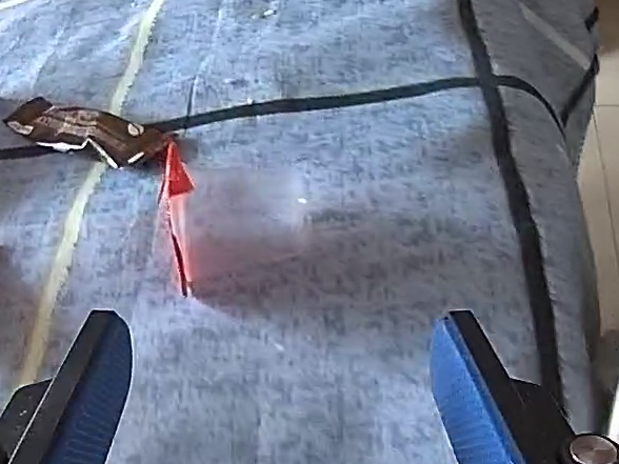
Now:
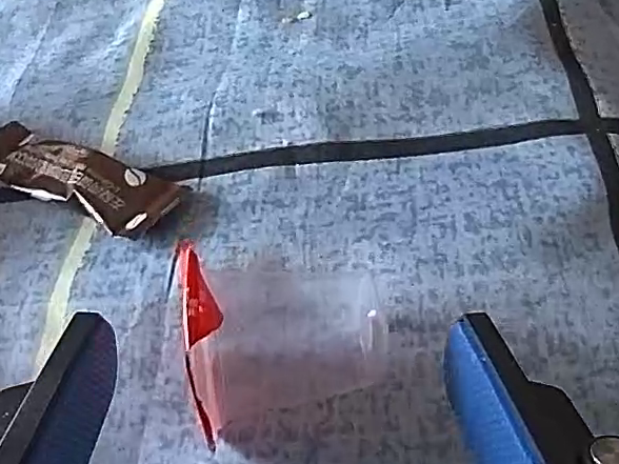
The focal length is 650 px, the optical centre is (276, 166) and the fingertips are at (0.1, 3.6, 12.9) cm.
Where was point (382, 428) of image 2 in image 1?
[309, 281]
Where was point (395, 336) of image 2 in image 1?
[323, 223]
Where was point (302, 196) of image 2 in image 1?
[260, 136]
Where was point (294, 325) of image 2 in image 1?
[249, 219]
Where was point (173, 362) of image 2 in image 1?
[160, 249]
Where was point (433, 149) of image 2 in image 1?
[360, 101]
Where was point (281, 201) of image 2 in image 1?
[245, 140]
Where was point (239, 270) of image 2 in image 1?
[210, 185]
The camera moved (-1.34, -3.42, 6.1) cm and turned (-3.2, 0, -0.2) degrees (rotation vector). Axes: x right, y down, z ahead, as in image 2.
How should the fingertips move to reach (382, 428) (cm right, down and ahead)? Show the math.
In image 1: (309, 281)
Lens distortion: too large to triangulate
Depth by eye: about 13.6 cm
Right of the camera: about 2.4 cm
Down from the camera: about 5.9 cm
Offset = (right, down, depth) - fingertips = (2.4, 5.9, 13.6) - (0.1, 3.6, 12.9) = (2.3, 2.3, 0.7) cm
Between the fingers? no
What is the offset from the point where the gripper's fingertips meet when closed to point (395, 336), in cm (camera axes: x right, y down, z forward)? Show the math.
In image 1: (323, 223)
Lens distortion: small
Without the rotation = (323, 223) rotated by (3.2, 0, 0.2) degrees = (323, 187)
Disparity in y = 187 - 336 = -149 px
Pixels from centre = 187 - 166 = 21 px
Depth = (focal length * move down - pixels from centre * move ahead) / disparity = (650 * (-3.42) - 21 * 6.1) / (-149) = (-2223 - 128.1) / (-149) = -2351.1 / (-149) = 15.8 cm
Right of the camera: about 3.0 cm
Down from the camera: about 4.3 cm
Offset = (right, down, depth) - fingertips = (3.0, 4.3, 15.8) - (0.1, 3.6, 12.9) = (2.9, 0.7, 2.9) cm
Between the fingers? no
